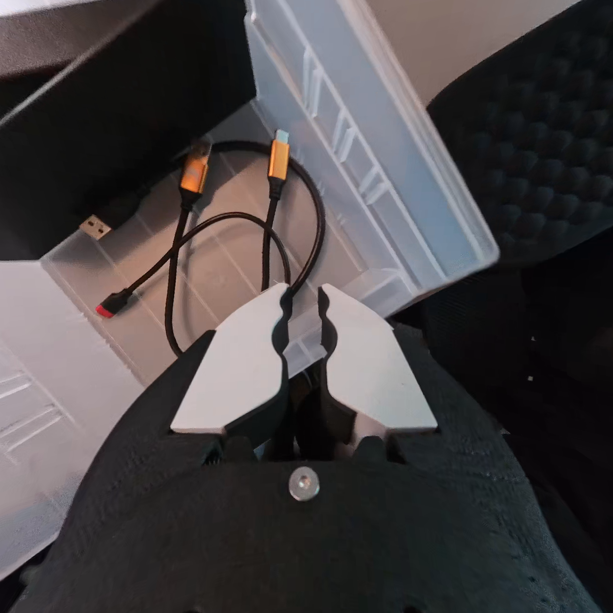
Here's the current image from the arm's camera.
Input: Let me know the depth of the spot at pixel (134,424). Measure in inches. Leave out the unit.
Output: 2.5
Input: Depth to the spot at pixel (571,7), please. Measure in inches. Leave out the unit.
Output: 5.7
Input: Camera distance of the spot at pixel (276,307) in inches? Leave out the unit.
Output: 4.2
